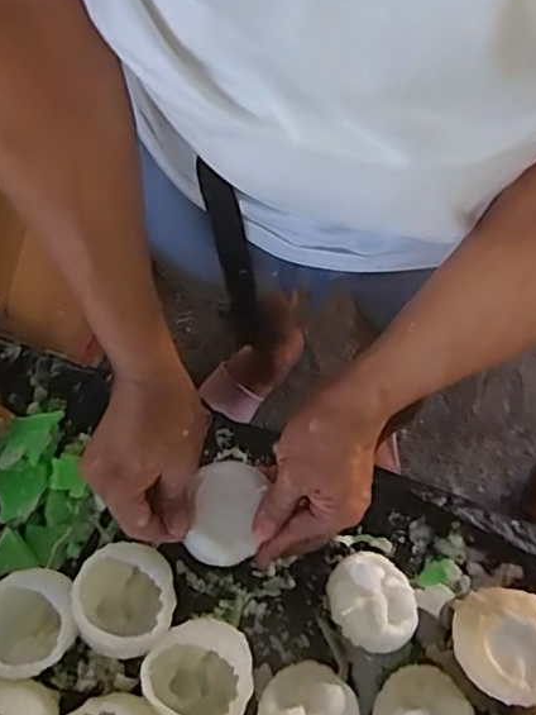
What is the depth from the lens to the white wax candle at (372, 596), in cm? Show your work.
Edges: (371, 551), (371, 654)
Actual size parallel to the image plane ≈ 7.9 cm
Apparent size = 654 - 551 = 103 px
Focal length ≈ 710 px
Depth = focal length * actual size / apparent size = 710 * 7.9 / 103 = 54.5 cm
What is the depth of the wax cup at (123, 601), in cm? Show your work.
Edges: (123, 541), (123, 660)
Actual size parallel to the image plane ≈ 9.1 cm
Apparent size = 660 - 541 = 119 px
Depth = focal length * actual size / apparent size = 710 * 9.1 / 119 = 54.3 cm
